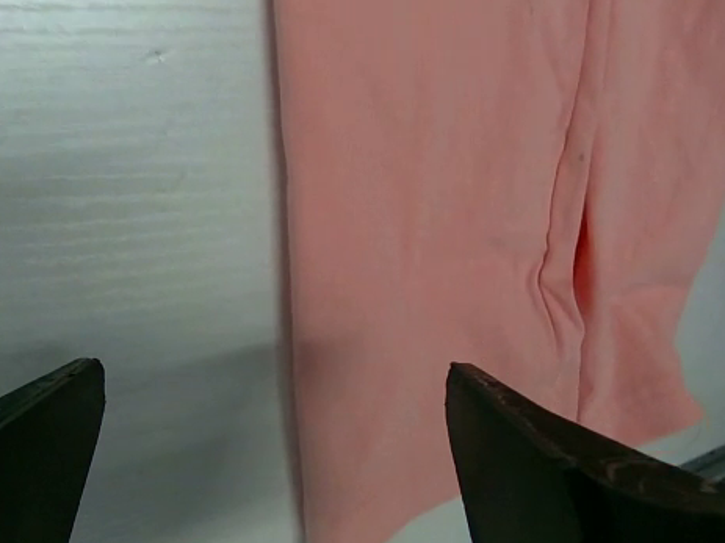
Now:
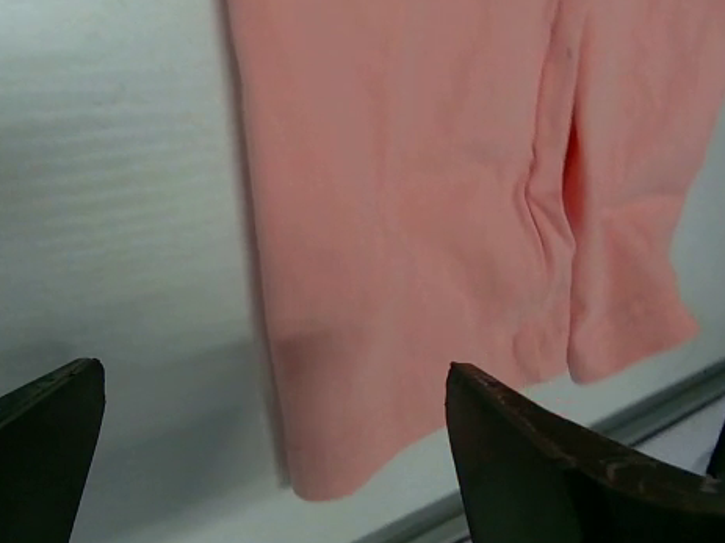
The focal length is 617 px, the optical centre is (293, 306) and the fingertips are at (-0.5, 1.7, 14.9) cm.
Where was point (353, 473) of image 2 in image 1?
[365, 540]
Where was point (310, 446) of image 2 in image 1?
[327, 512]
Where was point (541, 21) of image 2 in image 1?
[556, 128]
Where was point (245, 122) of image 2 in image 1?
[287, 206]
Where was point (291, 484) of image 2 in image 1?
out of view
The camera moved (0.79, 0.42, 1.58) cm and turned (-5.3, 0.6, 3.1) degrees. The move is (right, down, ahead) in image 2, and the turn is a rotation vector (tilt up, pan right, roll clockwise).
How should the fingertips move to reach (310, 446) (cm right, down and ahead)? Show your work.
Same point in image 1: (327, 512)
Lens distortion: small
Without the rotation = (327, 512) rotated by (5.3, -0.6, -3.1) degrees = (329, 448)
Parallax in x = 329 − 310 = 19 px
Pixels from centre = 329 − 293 = 36 px
Depth = (focal length × move right − pixels from centre × move ahead) / parallax = (617 × 0.79 − 36 × 1.58) / 19 = (487.43 − 56.88) / 19 = 430.55 / 19 = 22.7 cm
Right of the camera = (x − centre x) × depth / focal length = (310 − 293) × 22.7 / 617 = 0.6 cm
Down from the camera = (y − centre y) × depth / focal length = (446 − 306) × 22.7 / 617 = 5.2 cm
Offset = (right, down, depth) − fingertips = (0.6, 5.2, 22.7) − (-0.5, 1.7, 14.9) = (1.1, 3.5, 7.8) cm
Between the fingers? no
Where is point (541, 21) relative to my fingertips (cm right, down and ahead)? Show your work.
Same point in image 1: (556, 128)
Lens distortion: small
Without the rotation = (556, 128) rotated by (5.3, -0.6, -3.1) degrees = (545, 51)
Parallax in y = 51 − 21 = 30 px
Pixels from centre = 51 − 306 = -255 px
Depth = (focal length × move down − pixels from centre × move ahead) / parallax = (617 × 0.42 − (-255) × 1.58) / 30 = (259.14 − (-402.9)) / 30 = 662.04 / 30 = 22.1 cm
Right of the camera ≈ 9.0 cm
Down from the camera ≈ -10.4 cm
Offset = (right, down, depth) − fingertips = (9.0, -10.4, 22.1) − (-0.5, 1.7, 14.9) = (9.5, -12.1, 7.2) cm
Between the fingers? no
